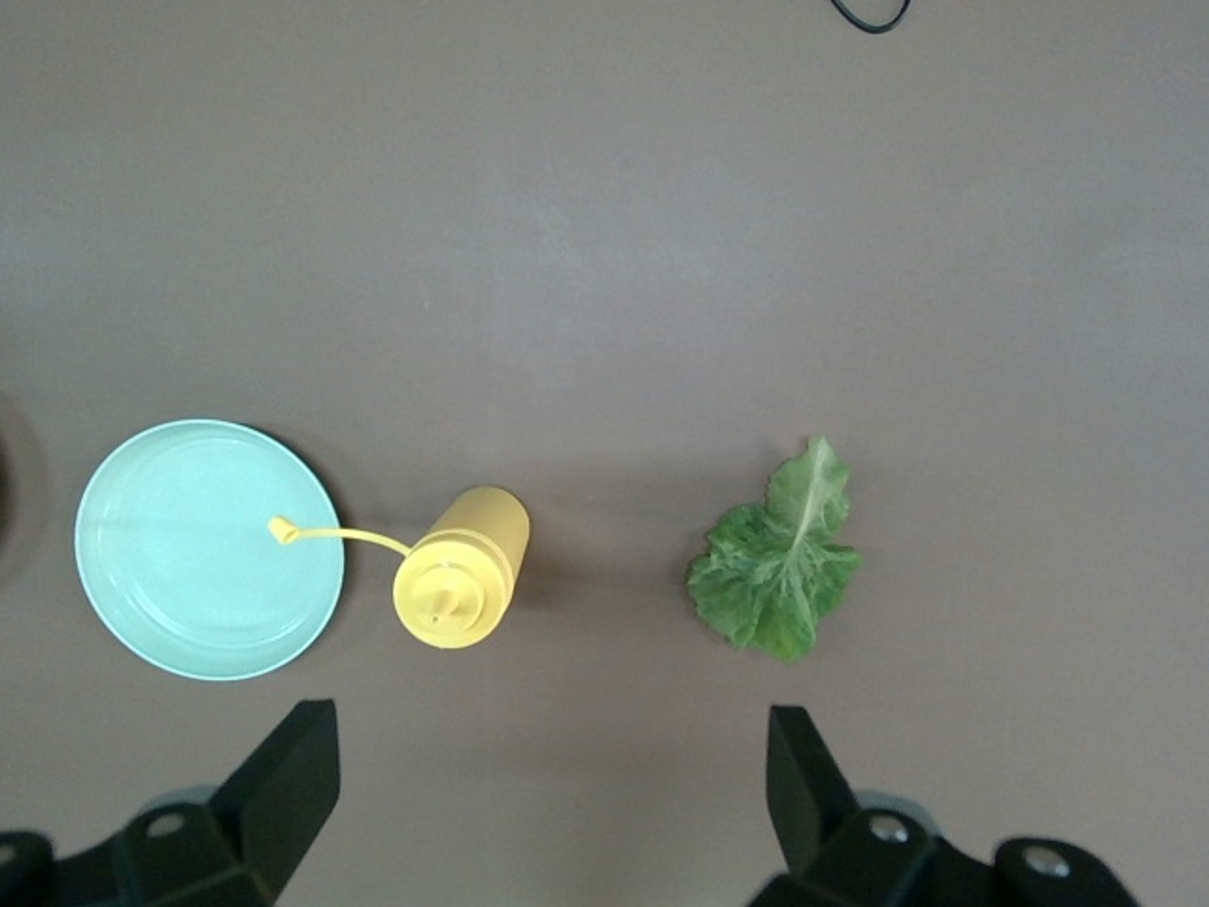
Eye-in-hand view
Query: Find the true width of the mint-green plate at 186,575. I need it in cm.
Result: 19.5 cm
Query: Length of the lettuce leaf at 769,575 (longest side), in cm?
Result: 15.0 cm
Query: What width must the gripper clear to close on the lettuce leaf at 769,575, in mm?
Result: 105 mm
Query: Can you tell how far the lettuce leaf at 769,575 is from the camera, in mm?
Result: 543 mm
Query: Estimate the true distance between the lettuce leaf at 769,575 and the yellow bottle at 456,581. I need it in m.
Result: 0.253 m
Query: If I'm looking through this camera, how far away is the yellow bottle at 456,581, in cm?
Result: 39.1 cm
